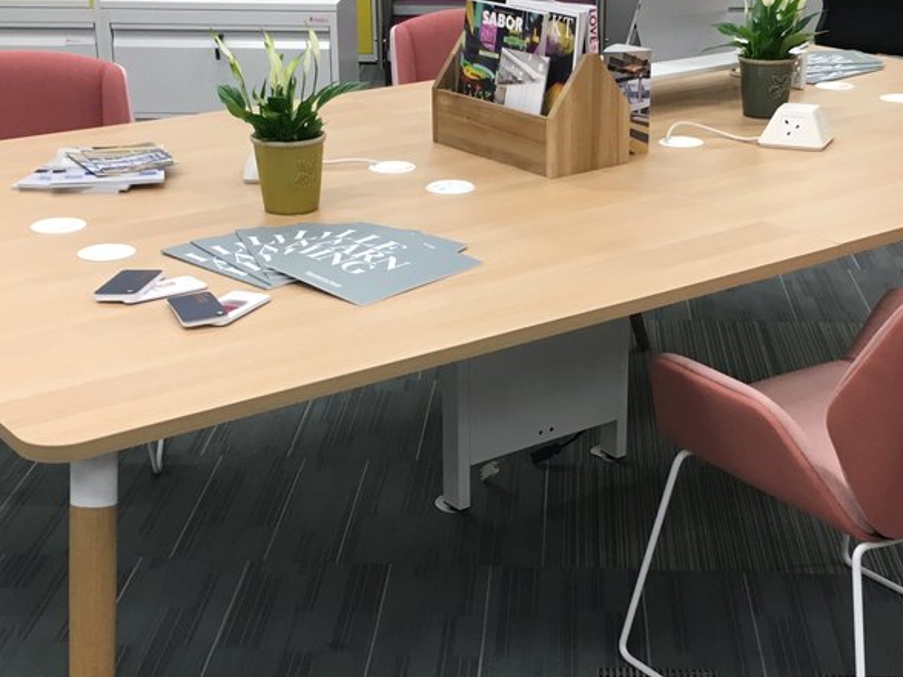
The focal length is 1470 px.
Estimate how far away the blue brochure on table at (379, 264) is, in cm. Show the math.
Opposite edges: (264, 264), (475, 264)
Physical size ≈ 33.9 cm
Size in the image = 475 - 264 = 211 px
Depth = focal length × physical size / size in the image = 1470 × 33.9 / 211 = 236.2 cm
